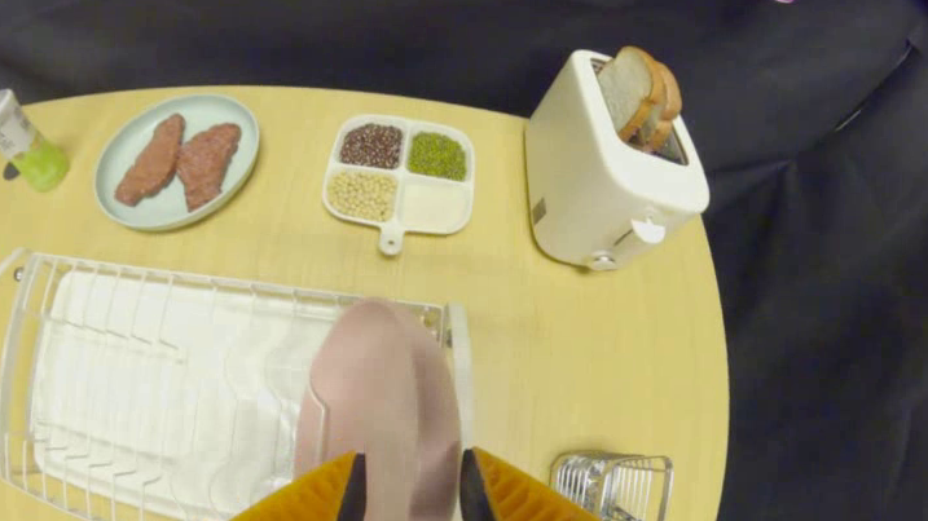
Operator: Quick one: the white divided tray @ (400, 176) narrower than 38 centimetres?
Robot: Yes.
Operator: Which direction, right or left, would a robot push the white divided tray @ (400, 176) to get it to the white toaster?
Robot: Right.
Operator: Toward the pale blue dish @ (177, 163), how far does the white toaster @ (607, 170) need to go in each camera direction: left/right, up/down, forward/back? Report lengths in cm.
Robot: Left: 44.8 centimetres / up: 5.9 centimetres / forward: 10.0 centimetres.
